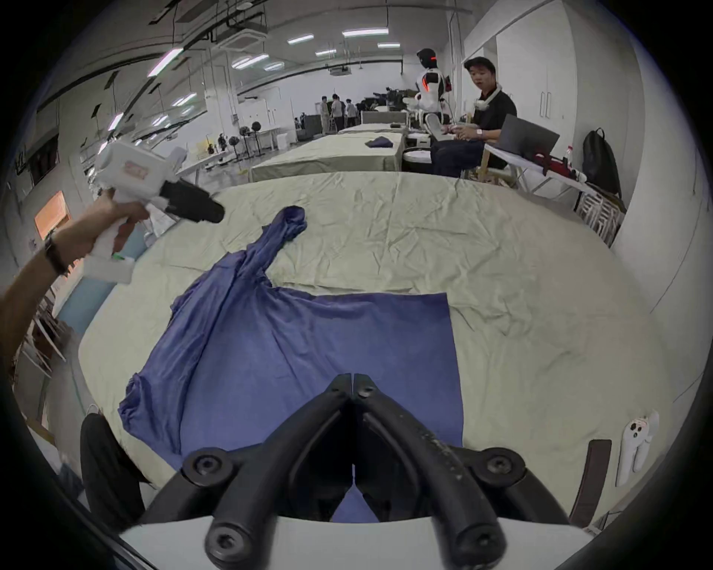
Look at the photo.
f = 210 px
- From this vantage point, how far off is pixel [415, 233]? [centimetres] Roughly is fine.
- approximately 48 cm
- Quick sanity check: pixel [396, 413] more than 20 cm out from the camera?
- no
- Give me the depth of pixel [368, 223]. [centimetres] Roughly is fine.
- approximately 53 cm
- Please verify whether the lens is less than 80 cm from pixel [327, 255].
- yes
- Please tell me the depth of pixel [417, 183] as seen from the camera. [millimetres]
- approximately 735 mm
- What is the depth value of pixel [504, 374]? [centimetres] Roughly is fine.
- approximately 23 cm
